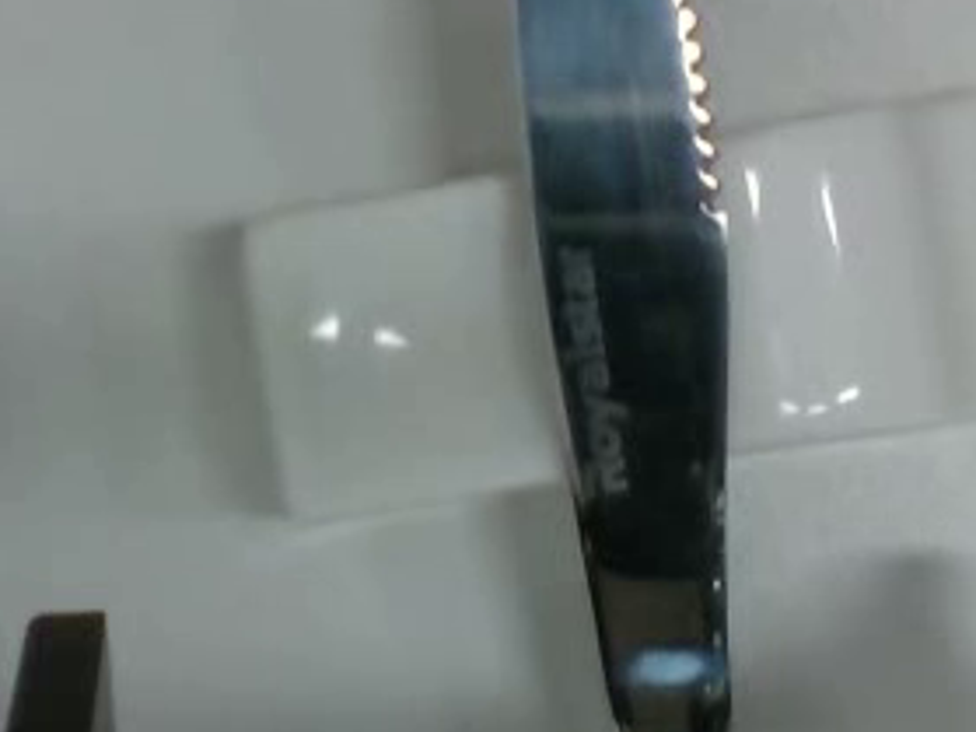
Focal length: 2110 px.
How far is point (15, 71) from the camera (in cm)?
23.1
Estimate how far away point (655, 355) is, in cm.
20.3
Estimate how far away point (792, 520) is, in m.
0.22
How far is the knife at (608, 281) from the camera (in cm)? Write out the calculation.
True size ≈ 1.7 cm
Edges: (545, 289), (725, 269)
Size in the image = √((725 - 545)² + (289 - 269)²) = 181 px
Distance = focal length · true size / size in the image = 2110 · 1.7 / 181 = 19.8 cm
